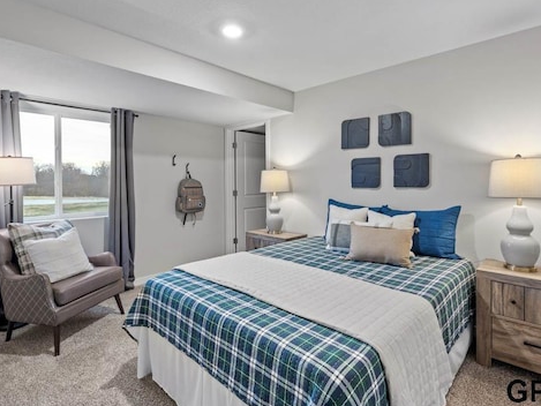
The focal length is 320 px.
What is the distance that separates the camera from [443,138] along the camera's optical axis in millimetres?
2841

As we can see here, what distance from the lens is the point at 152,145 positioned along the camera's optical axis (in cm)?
405

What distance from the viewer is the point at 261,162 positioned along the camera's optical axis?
540 cm

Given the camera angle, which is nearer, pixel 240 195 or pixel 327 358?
pixel 327 358

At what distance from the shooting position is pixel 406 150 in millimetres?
3076

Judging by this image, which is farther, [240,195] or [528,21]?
[240,195]

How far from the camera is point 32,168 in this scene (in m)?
2.82

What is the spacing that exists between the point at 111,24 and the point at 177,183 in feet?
7.59

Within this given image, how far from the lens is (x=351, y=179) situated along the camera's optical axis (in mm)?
3477

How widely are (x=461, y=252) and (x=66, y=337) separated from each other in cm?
341

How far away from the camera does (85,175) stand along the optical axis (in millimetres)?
3702

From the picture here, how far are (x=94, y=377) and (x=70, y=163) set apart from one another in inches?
94.2

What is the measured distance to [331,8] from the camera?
2.10 metres

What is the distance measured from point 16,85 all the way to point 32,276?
5.43 ft

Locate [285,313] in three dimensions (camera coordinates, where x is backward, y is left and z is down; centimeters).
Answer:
(-156, -7, 54)

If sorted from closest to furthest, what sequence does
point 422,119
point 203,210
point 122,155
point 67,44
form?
point 67,44
point 422,119
point 122,155
point 203,210

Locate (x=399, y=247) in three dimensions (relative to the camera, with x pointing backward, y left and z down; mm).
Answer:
(-2356, -954, 327)

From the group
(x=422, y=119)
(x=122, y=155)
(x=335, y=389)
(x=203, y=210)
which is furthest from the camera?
(x=203, y=210)

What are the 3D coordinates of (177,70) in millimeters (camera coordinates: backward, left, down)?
(-2755, 802, -1134)

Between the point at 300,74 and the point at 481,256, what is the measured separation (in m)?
2.39

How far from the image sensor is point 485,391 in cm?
195

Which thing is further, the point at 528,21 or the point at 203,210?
the point at 203,210

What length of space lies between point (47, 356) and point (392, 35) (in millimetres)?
3556
